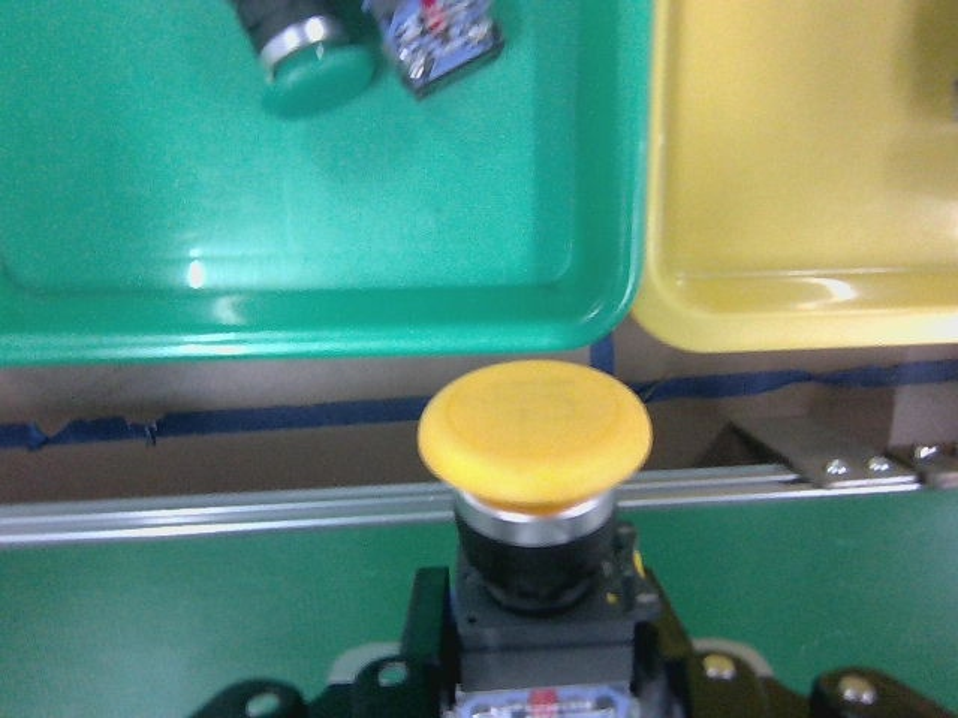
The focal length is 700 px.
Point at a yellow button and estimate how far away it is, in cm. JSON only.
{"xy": [533, 437], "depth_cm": 12.1}
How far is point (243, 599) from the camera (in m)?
0.219
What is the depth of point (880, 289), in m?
0.265
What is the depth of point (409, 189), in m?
0.255
